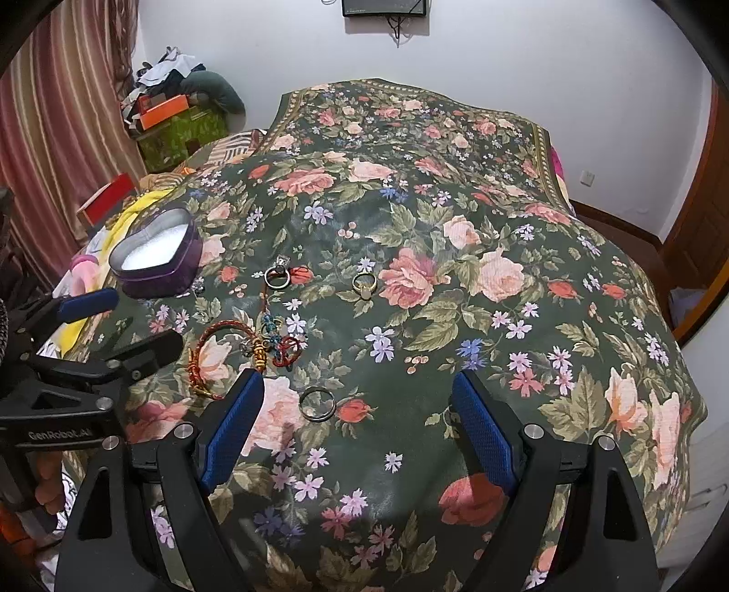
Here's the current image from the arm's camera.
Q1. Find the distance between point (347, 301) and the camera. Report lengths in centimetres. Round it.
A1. 21 centimetres.

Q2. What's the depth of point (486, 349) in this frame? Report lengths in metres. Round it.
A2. 0.14 metres.

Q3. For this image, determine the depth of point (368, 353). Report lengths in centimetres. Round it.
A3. 18 centimetres.

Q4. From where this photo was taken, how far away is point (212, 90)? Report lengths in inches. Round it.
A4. 44 inches.

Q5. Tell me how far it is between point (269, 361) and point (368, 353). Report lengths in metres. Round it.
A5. 0.06 metres.

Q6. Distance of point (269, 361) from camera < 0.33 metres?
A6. Yep.

